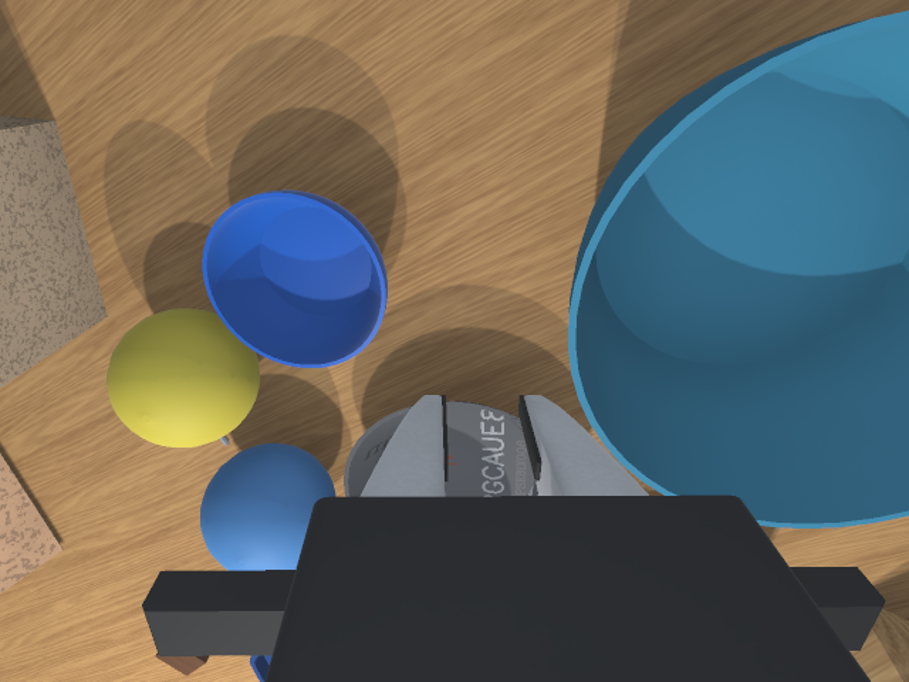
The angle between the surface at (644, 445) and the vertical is 7°.
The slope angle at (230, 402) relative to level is 63°.
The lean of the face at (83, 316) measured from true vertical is 0°.
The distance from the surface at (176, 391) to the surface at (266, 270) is 0.069 metres.
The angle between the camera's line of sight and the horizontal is 61°.
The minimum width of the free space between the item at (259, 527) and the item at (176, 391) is 0.018 metres.
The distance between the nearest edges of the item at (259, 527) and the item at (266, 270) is 0.059 metres.
